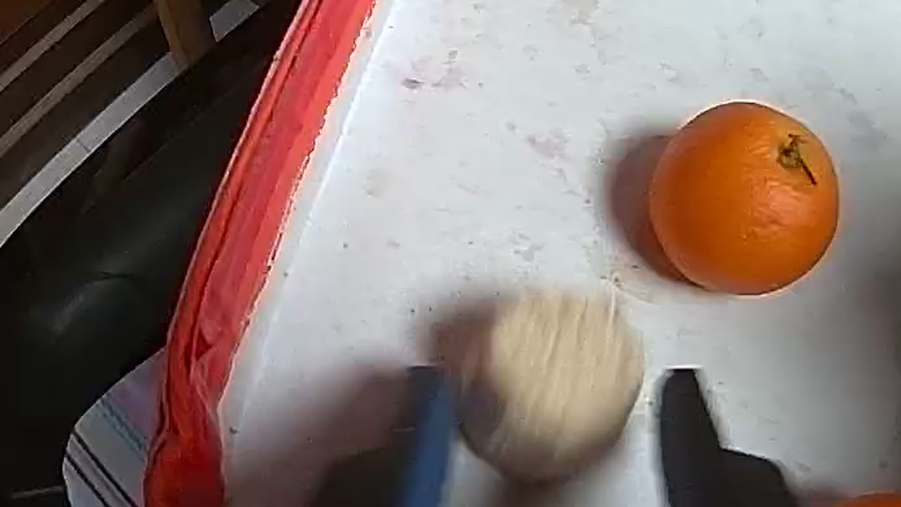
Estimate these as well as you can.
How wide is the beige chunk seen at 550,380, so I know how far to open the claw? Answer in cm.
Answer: 2.6 cm
